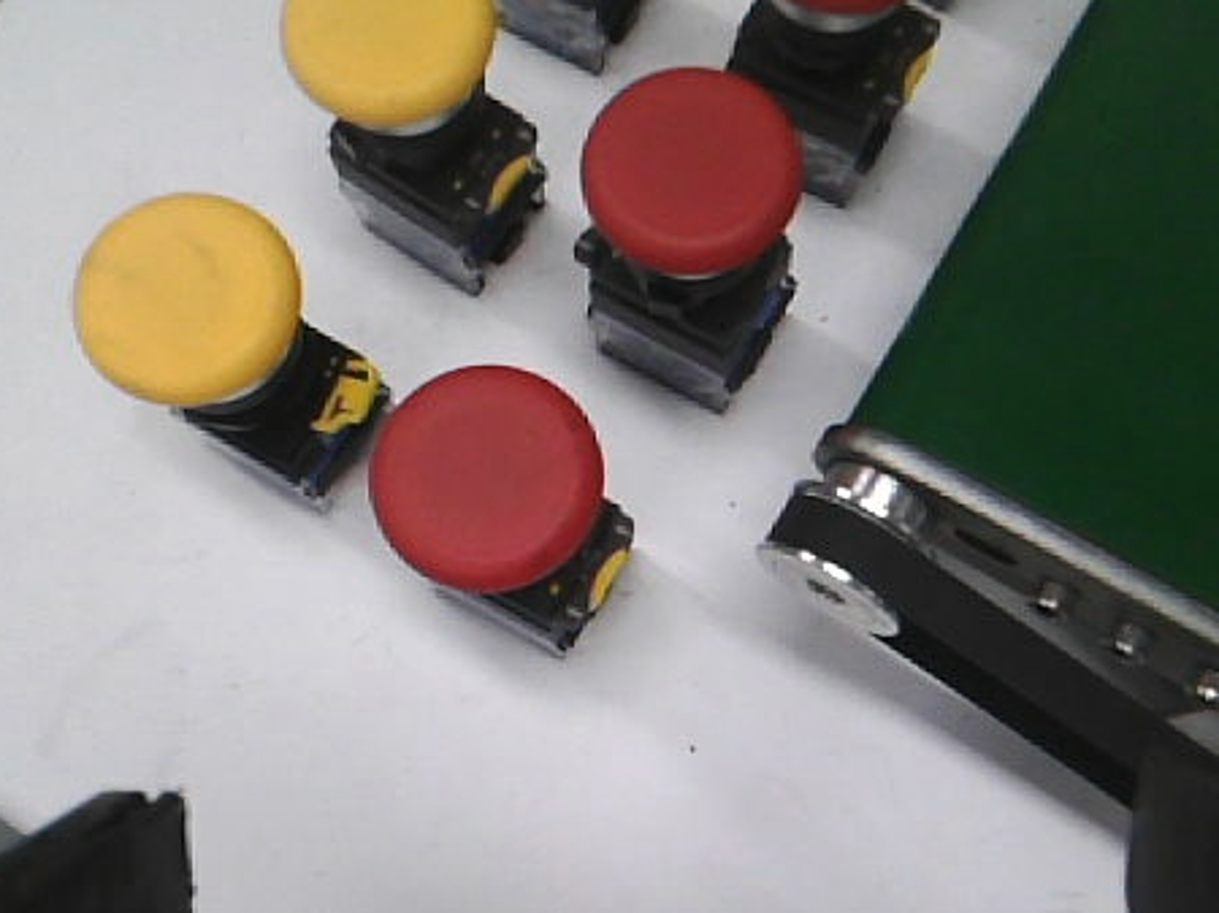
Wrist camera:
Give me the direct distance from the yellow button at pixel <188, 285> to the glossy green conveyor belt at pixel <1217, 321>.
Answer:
Approximately 17.3cm
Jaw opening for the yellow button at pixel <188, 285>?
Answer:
Approximately 3.7cm
